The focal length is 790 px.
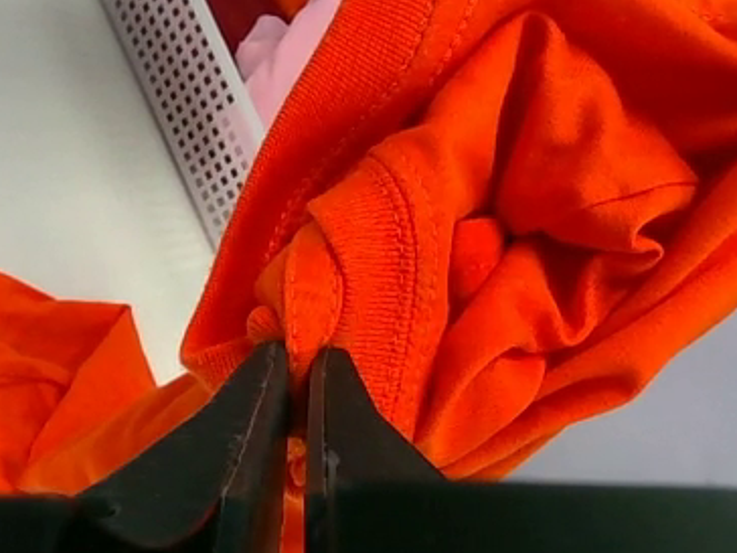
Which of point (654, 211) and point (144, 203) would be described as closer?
point (654, 211)

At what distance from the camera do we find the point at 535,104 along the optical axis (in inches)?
6.72

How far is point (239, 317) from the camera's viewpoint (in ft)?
0.543

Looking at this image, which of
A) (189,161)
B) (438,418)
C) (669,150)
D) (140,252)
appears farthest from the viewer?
(189,161)

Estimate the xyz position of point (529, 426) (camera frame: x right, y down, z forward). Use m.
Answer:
(0.035, 0.033, 0.175)

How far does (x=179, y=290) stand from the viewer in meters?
0.536

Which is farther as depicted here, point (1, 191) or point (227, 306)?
point (1, 191)

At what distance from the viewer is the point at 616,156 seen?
6.75 inches

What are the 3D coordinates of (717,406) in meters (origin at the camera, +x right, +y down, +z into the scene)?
(0.302, 0.112, 0.700)

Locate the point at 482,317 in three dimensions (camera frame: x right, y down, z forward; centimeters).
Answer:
(2.3, 0.8, 16.3)

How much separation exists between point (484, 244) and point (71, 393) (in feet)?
0.991

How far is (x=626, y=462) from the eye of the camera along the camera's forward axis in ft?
2.440

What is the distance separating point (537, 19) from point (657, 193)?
0.149 ft

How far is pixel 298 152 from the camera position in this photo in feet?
0.542

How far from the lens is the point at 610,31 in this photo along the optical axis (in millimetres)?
172

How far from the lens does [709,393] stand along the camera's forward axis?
2.299ft

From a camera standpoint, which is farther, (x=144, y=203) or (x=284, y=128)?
(x=144, y=203)

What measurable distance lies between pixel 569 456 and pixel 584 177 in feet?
2.121

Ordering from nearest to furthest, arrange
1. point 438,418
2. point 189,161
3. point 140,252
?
1. point 438,418
2. point 140,252
3. point 189,161

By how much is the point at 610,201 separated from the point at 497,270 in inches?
1.08

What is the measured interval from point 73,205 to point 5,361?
5.34 inches

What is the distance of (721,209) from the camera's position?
172mm

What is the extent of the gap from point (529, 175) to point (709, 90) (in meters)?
0.045
